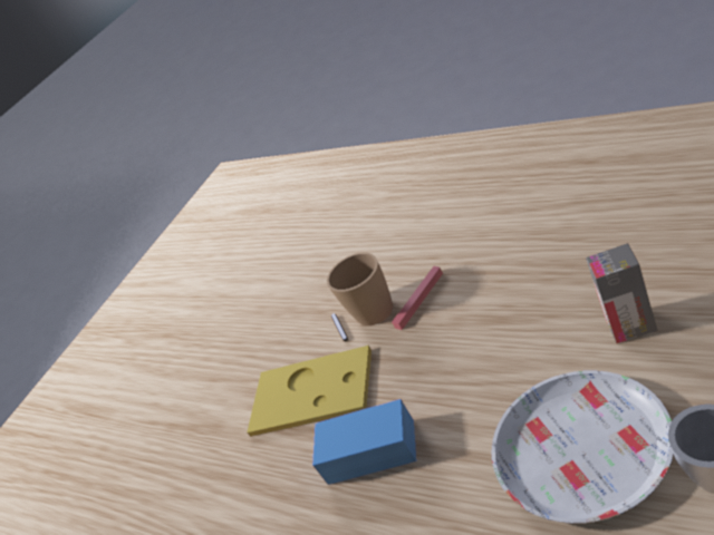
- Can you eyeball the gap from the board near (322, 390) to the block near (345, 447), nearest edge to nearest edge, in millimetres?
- Approximately 30 mm
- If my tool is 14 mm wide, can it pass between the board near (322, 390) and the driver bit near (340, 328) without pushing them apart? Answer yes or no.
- Yes
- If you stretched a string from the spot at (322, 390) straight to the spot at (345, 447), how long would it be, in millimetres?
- Approximately 125 mm
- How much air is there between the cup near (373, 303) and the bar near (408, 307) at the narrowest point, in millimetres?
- Approximately 19 mm
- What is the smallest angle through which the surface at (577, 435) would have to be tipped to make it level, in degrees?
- Approximately 0 deg
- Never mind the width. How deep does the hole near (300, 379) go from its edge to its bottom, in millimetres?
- Approximately 5 mm
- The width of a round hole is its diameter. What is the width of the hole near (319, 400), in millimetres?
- Approximately 17 mm
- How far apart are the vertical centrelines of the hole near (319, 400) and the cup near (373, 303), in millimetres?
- Approximately 147 mm
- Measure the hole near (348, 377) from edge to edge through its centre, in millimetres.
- Approximately 17 mm
